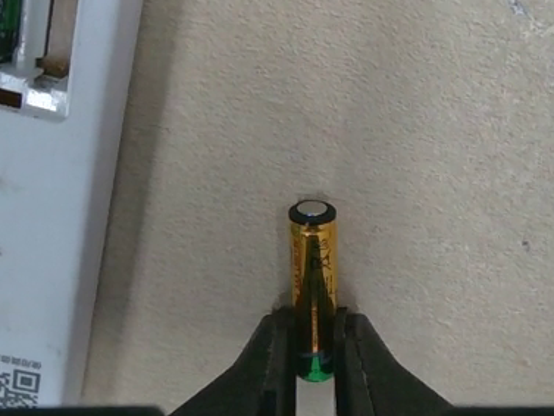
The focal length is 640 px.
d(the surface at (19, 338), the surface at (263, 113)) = 7cm
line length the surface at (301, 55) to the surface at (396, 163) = 3cm
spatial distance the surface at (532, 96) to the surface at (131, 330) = 11cm
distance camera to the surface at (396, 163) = 13cm
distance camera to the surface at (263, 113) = 13cm
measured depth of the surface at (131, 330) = 16cm
